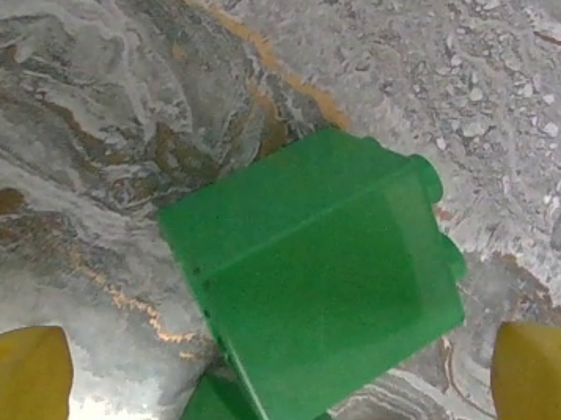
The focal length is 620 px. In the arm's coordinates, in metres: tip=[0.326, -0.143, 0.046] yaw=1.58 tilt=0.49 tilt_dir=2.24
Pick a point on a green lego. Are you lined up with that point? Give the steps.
Green lego: pixel (316, 258)
Where the gripper would land: (278, 359)
Gap right in the picture ≈ 0.006 m
Gap up in the picture ≈ 0.015 m
Picture right, in the arm's axes = (cos(yaw), sin(yaw)) = (cos(1.58), sin(1.58)) = (-0.009, 1.000)
Picture up, in the arm's axes = (-sin(yaw), cos(yaw)) = (-1.000, -0.009)
Move = gap right * picture right + gap up * picture up = 0.006 * (-0.009, 1.000) + 0.015 * (-1.000, -0.009) = (-0.015, 0.006) m
Target = tip + move = (0.326, -0.143) + (-0.015, 0.006) = (0.311, -0.137) m
Length of the move = sqrt((-0.015)^2 + 0.006^2) = 0.016 m
Lined up (within 0.02 m)? 0.016 < 0.02, so yes
